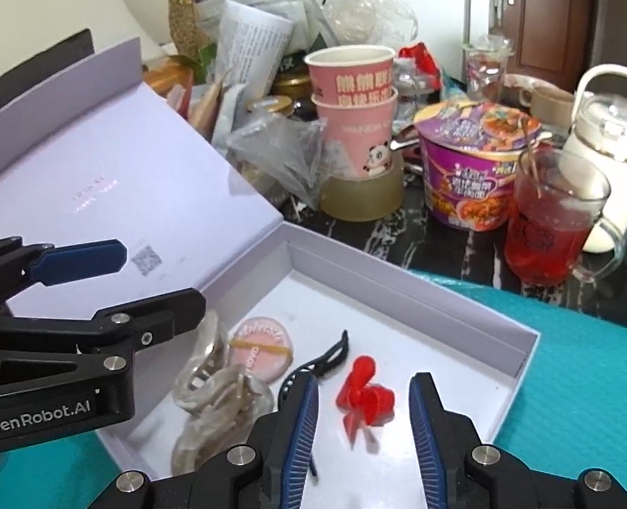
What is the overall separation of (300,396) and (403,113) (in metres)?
0.530

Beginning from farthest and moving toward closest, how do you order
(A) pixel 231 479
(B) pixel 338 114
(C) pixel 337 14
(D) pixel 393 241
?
(C) pixel 337 14, (D) pixel 393 241, (B) pixel 338 114, (A) pixel 231 479

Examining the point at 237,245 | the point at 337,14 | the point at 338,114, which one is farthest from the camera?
the point at 337,14

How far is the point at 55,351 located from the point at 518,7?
3.828 metres

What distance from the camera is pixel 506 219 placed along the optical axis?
0.374 m

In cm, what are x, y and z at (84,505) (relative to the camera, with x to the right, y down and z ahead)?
(-18.8, 18.6, 20.5)

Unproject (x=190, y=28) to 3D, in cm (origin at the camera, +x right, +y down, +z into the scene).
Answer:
(-20.4, -35.5, 49.6)

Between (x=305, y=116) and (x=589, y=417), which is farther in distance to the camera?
(x=305, y=116)

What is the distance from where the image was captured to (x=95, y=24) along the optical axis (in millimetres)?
439

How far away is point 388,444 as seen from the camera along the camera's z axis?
219 millimetres

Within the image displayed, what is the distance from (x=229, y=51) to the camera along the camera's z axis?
0.435m

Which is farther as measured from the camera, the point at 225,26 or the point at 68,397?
the point at 225,26

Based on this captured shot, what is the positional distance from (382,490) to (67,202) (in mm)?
318

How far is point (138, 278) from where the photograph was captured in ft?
0.852

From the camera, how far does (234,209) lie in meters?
0.307

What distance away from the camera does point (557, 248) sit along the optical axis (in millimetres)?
270

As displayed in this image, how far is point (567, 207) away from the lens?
9.48 inches

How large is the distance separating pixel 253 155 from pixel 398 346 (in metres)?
0.192

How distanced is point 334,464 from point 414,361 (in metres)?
0.095

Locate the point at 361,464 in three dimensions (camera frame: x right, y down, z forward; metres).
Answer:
(0.028, 0.133, 0.212)

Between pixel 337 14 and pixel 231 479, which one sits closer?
pixel 231 479

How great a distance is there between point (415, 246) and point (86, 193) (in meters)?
0.314

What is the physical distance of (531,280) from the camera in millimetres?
308
